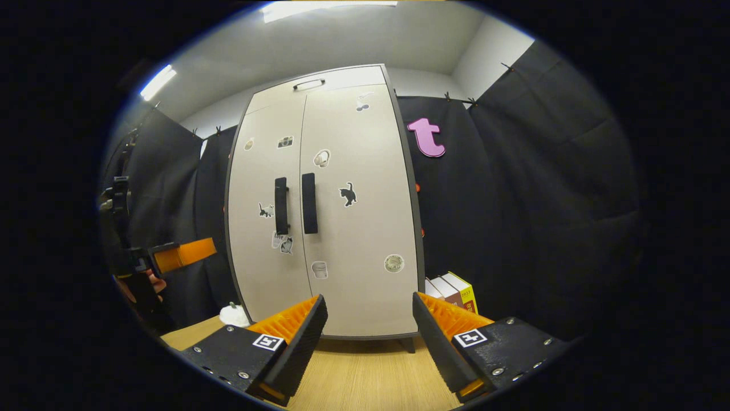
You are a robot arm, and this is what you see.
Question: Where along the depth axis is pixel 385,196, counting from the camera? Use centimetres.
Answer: Around 40.8 cm.

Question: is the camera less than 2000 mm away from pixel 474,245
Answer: yes

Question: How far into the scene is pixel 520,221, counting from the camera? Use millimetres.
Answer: That's 632 mm.

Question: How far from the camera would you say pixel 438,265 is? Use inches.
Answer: It's roughly 31.5 in from the lens.

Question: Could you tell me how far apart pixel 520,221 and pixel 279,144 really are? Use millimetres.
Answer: 1027 mm or so.

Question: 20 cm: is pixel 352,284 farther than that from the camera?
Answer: yes

